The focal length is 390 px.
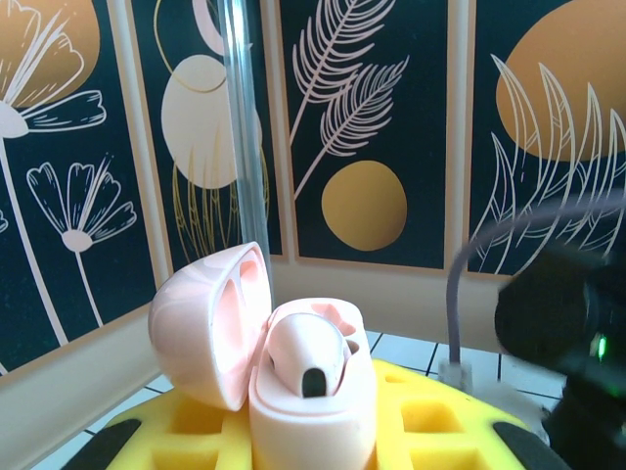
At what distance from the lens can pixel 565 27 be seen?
555 mm

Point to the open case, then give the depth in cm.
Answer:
(313, 400), 5.9 cm

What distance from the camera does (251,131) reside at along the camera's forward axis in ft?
2.693

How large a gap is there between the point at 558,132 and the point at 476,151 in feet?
0.388

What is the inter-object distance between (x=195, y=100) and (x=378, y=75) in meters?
0.338

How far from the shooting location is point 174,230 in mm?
691

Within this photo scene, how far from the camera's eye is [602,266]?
0.181 metres

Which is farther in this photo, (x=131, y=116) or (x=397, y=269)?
(x=397, y=269)

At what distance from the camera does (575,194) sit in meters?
0.601

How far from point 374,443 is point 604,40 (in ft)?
2.290

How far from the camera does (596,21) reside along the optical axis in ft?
1.767

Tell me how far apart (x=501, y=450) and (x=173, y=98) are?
72.5 cm

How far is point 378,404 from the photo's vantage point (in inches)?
2.75

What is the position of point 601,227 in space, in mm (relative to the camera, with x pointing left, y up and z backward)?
(-451, 15, -595)

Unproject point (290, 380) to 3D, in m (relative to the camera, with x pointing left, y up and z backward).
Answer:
(0.003, -0.023, -0.062)

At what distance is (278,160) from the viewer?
82.5 cm

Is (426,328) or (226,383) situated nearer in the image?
(226,383)

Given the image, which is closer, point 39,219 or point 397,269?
point 39,219
